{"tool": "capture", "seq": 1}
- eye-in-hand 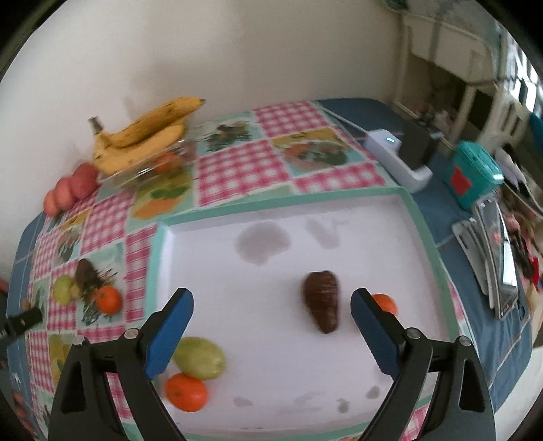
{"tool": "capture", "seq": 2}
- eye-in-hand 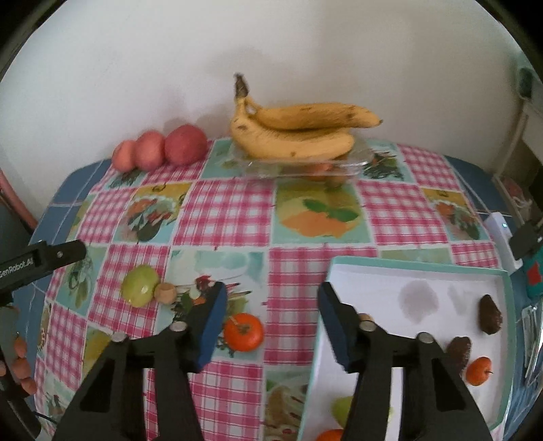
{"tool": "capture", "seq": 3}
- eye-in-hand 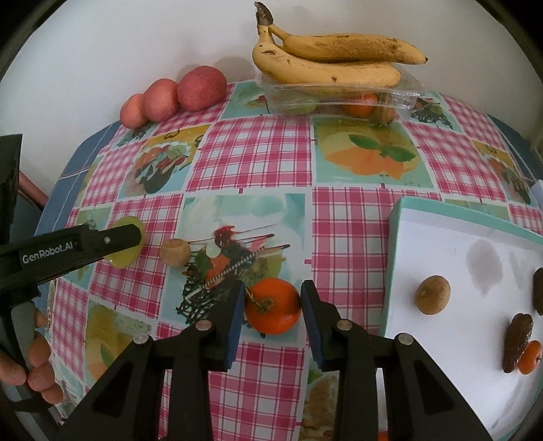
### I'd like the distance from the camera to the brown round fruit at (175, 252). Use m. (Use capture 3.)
0.154 meters.

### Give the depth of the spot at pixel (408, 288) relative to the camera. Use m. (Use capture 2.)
0.190 meters.

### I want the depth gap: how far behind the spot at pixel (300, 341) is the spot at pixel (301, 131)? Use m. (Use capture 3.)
0.079 meters.

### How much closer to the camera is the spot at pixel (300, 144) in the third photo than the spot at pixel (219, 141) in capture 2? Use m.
0.189 meters.

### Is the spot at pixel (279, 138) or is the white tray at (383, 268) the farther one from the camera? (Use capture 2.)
The spot at pixel (279, 138).

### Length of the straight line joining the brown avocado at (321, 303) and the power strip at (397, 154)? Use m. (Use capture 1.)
0.240 meters.

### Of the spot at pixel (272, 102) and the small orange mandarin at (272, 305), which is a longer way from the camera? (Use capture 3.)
The spot at pixel (272, 102).

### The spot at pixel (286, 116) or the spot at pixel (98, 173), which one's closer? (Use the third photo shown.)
The spot at pixel (286, 116).

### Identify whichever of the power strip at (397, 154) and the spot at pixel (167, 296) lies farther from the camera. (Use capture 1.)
The power strip at (397, 154).

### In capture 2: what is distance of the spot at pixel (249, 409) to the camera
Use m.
0.143 meters.

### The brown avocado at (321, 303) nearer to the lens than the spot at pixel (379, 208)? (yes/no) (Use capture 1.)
Yes.

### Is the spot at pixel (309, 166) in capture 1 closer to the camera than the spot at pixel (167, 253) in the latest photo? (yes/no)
No.

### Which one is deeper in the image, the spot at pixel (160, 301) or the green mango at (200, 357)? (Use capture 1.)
The spot at pixel (160, 301).

